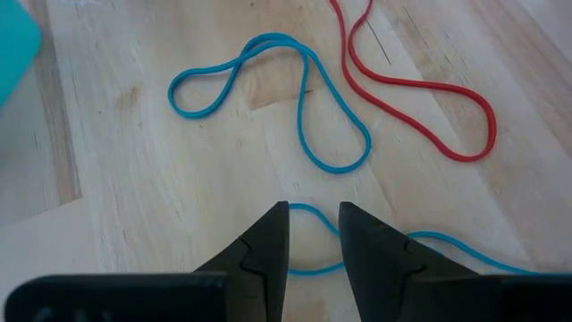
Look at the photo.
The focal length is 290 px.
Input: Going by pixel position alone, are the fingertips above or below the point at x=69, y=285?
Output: Above.
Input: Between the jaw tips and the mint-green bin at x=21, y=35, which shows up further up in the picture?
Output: The mint-green bin at x=21, y=35.
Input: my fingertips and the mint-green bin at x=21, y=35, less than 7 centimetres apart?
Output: No.
